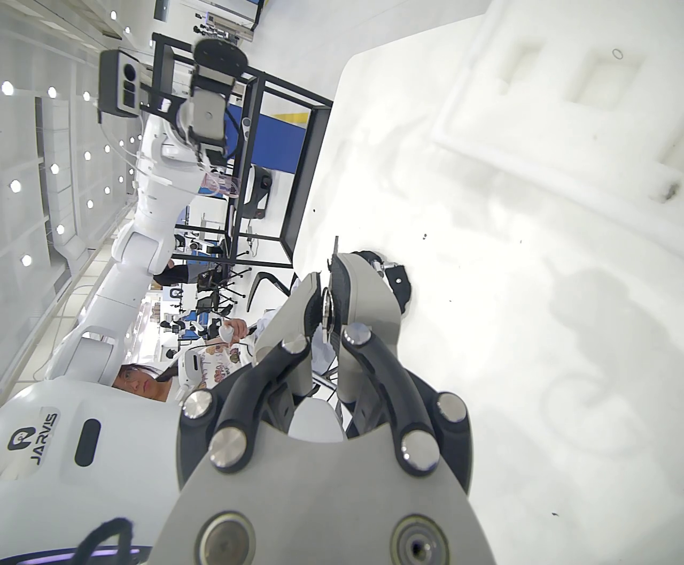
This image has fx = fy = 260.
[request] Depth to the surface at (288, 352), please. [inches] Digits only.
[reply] 3.3
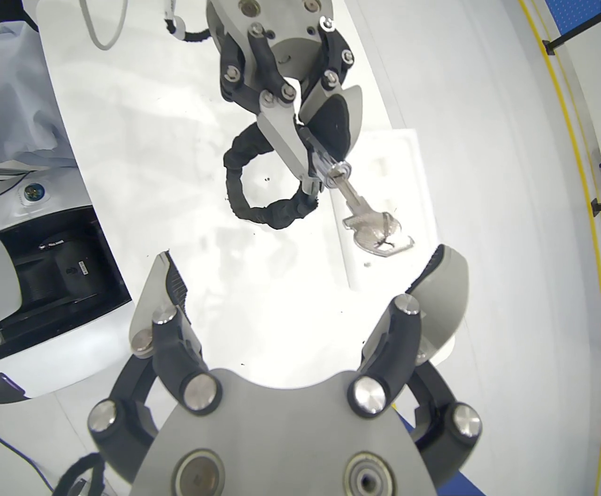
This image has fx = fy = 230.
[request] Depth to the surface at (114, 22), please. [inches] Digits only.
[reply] 14.0
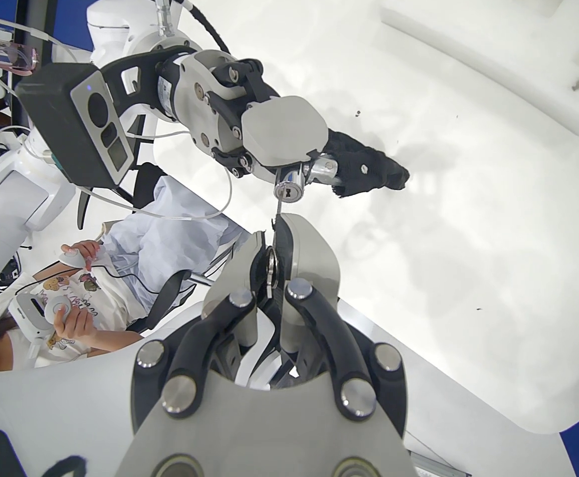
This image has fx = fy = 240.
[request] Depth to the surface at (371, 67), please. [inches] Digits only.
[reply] 13.8
